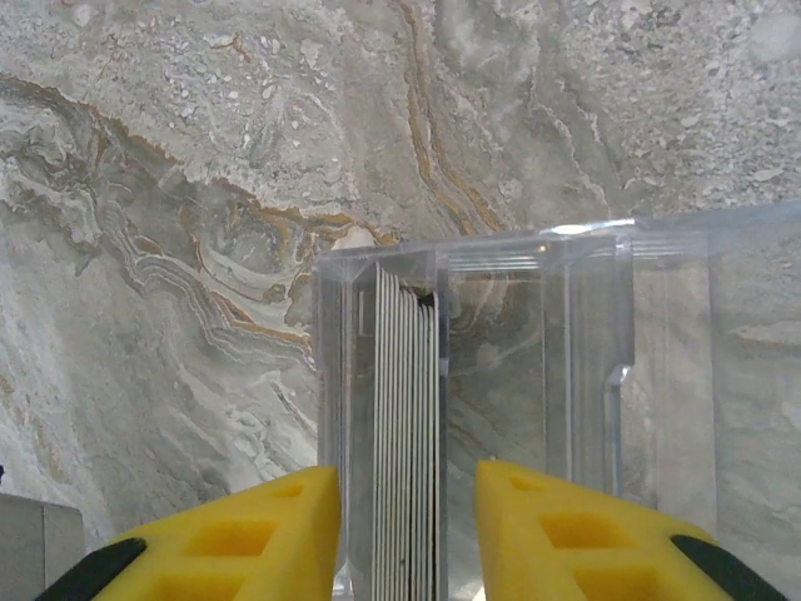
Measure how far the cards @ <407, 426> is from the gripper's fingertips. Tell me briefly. Around 0.028 meters, I'd say.
